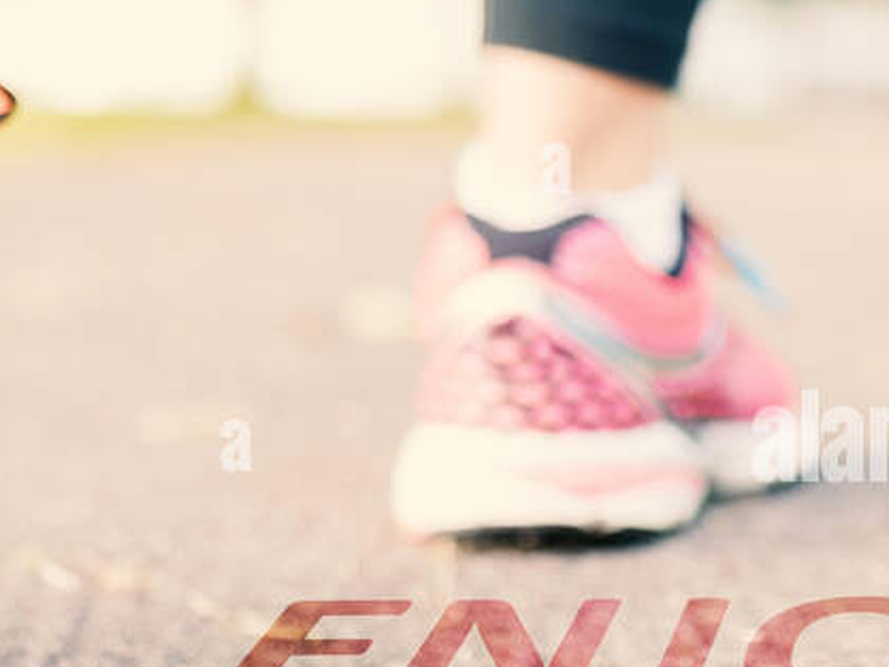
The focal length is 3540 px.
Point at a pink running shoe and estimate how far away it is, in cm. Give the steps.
Pixel: (578, 386)
Edge pixels: (418, 380), (796, 391)
Span in pixels = sqrt((796 - 418)**2 + (391 - 380)**2) = 378 px
Physical span ~ 12.2 cm
Distance from the camera = focal length * physical span / span in pixels = 3540 * 12.2 / 378 = 114.3 cm
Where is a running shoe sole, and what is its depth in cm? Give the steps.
Pixel: (546, 480)
Edge pixels: (393, 484), (706, 480)
Span in pixels = sqrt((706 - 393)**2 + (484 - 480)**2) = 313 px
Physical span ~ 10.1 cm
Distance from the camera = focal length * physical span / span in pixels = 3540 * 10.1 / 313 = 114.2 cm
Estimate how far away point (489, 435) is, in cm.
113.3
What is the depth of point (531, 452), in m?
1.131
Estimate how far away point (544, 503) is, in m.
1.132
